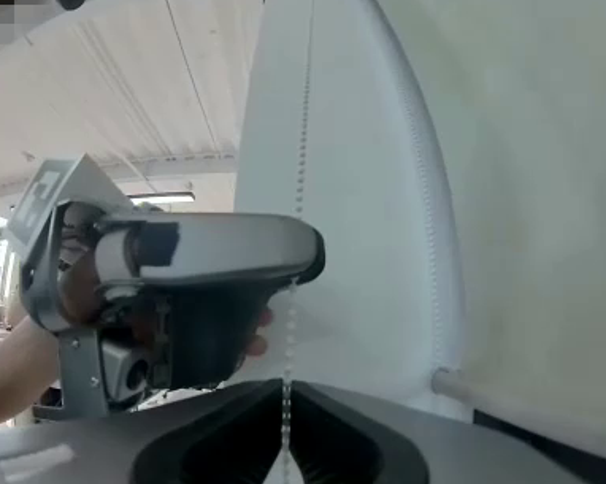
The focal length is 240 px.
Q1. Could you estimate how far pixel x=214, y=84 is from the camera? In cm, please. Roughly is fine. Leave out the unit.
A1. 163

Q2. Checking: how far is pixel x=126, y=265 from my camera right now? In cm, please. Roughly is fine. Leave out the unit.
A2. 9

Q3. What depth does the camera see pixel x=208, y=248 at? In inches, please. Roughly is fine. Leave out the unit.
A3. 3

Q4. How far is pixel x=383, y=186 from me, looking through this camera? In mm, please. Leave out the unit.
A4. 243

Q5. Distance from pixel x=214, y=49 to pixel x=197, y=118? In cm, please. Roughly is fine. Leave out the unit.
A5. 72

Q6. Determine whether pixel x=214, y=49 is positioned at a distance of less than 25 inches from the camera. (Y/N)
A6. N.

